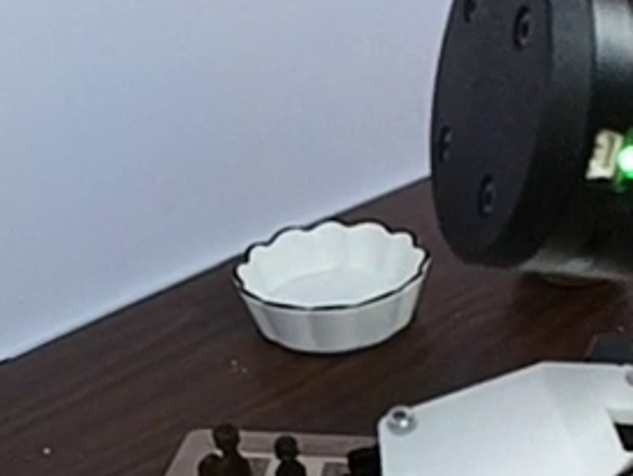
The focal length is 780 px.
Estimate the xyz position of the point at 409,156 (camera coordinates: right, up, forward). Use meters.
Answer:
(0.101, 0.090, 0.853)

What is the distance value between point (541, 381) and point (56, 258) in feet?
1.668

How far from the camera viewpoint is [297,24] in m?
0.717

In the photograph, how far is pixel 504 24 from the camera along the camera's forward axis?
0.393 ft

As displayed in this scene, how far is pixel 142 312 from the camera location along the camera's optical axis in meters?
0.623

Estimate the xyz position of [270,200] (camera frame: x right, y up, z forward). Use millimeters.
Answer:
(-44, 35, 745)

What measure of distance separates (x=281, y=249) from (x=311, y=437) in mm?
217

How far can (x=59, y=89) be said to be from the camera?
1.930 feet

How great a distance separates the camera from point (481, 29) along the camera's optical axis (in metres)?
0.131

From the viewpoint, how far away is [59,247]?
0.617 meters

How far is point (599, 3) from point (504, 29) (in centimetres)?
1.9

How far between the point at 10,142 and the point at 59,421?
0.221 m

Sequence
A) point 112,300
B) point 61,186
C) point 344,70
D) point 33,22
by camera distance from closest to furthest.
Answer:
1. point 33,22
2. point 61,186
3. point 112,300
4. point 344,70

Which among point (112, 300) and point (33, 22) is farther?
point (112, 300)

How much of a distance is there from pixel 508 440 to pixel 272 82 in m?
0.580

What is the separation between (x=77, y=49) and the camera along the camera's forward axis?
0.589m

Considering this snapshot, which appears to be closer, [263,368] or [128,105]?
[263,368]

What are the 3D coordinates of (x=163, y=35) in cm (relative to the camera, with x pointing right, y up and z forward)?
(-12.7, 17.1, 63.5)

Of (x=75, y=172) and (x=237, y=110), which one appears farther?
(x=237, y=110)

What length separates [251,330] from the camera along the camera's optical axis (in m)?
0.576

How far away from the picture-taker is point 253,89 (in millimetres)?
703

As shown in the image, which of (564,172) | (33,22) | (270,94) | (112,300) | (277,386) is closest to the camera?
(564,172)

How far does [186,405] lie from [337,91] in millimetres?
382
